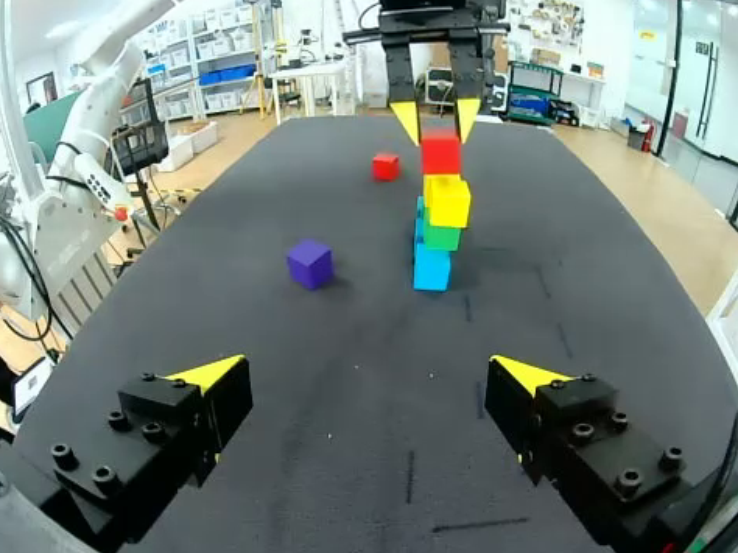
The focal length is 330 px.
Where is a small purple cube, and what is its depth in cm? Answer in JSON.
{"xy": [310, 260], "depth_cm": 28.2}
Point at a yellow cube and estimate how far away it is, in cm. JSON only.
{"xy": [449, 193], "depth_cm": 25.7}
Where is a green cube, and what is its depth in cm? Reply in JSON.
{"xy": [438, 237], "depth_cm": 27.2}
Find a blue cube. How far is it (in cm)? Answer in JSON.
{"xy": [430, 276], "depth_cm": 28.7}
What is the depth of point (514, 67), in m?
3.734
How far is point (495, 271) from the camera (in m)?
0.311
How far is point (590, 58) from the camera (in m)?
3.576
